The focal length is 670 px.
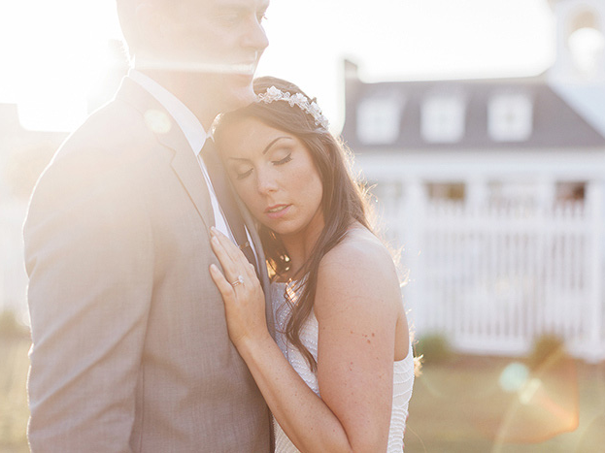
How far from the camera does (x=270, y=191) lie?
2607mm

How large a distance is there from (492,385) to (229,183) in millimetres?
6744

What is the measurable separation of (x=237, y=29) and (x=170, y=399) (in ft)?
3.67

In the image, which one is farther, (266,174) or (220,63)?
(266,174)

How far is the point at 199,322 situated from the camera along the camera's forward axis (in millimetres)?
1856

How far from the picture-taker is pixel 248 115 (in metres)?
2.57

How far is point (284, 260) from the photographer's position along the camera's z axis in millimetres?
3074

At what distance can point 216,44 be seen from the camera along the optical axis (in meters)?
2.02

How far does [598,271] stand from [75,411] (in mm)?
9467

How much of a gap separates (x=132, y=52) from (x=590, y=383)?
8058 mm

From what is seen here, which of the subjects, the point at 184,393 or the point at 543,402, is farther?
the point at 543,402

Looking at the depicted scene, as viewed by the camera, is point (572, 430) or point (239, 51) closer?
point (239, 51)

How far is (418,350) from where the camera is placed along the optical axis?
9.48 m

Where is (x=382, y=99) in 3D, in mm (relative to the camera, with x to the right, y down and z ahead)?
(3481, -5565, 29133)

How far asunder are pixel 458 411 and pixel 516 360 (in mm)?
2681

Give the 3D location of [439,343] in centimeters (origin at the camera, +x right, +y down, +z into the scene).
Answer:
(197, 169, 961)

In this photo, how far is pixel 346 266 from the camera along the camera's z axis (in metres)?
2.29

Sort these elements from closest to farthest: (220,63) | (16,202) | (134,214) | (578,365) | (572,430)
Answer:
(134,214)
(220,63)
(572,430)
(578,365)
(16,202)

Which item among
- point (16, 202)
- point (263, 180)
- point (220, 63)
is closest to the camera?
point (220, 63)

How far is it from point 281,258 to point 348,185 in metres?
0.48

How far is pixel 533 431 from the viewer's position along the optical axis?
21.4 feet

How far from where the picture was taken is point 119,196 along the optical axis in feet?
5.51

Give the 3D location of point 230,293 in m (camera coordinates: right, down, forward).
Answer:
(-0.21, 0.20, 1.95)
